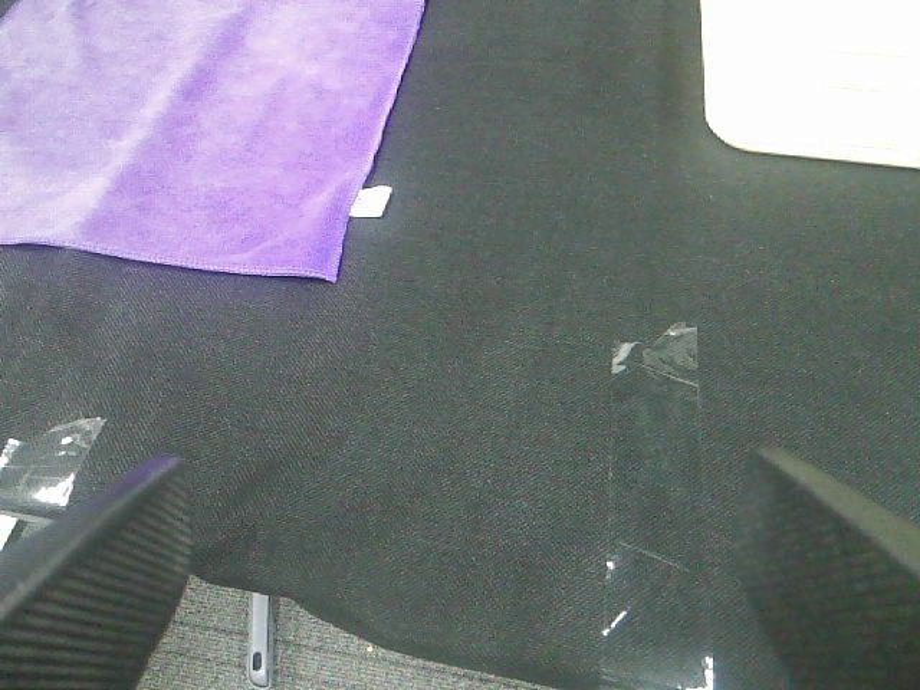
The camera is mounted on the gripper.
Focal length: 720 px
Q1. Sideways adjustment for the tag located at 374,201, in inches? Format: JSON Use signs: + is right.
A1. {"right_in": -1.8}

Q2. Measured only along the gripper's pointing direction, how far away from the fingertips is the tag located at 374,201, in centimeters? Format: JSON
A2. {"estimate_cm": 34.1}

